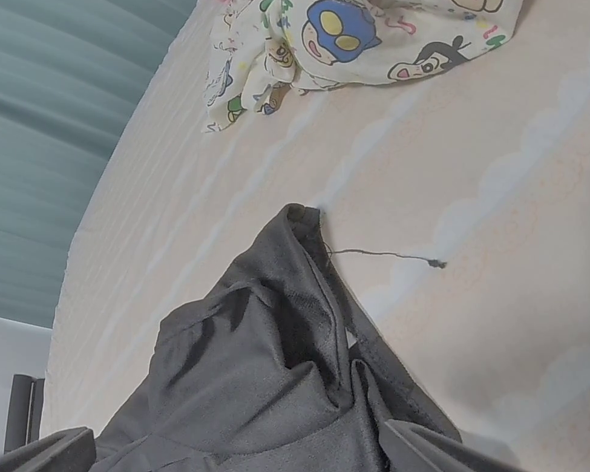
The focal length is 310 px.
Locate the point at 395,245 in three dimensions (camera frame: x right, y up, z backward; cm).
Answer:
(5.0, -0.4, -15.7)

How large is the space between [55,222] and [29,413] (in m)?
1.394

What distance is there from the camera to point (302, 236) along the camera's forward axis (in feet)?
0.623

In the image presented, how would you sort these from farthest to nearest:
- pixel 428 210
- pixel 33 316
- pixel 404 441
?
pixel 33 316 > pixel 428 210 > pixel 404 441

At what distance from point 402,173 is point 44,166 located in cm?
181.9

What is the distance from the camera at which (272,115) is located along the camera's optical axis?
280 mm

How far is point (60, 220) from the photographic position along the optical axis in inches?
61.24

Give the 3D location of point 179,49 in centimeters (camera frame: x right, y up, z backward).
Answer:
(-30.5, 54.3, -79.5)

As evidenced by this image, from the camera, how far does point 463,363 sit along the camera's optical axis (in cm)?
11.5

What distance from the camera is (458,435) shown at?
0.104 m

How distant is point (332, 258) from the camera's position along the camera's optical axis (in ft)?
0.595

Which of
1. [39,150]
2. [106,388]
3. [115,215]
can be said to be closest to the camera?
[106,388]

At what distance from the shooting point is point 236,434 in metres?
0.158

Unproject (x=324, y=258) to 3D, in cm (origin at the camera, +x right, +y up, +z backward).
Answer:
(1.7, -1.3, -18.2)

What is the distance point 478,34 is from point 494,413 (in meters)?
0.182

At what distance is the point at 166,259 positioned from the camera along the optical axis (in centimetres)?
34.6

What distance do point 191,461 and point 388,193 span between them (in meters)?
0.225

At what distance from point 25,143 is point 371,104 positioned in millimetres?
1754

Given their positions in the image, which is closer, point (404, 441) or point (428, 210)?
point (404, 441)

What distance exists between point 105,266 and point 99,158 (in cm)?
117.6

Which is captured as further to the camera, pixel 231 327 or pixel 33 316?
pixel 33 316

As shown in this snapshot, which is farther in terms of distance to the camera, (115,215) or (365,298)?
(115,215)

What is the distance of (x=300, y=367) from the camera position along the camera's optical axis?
147 millimetres
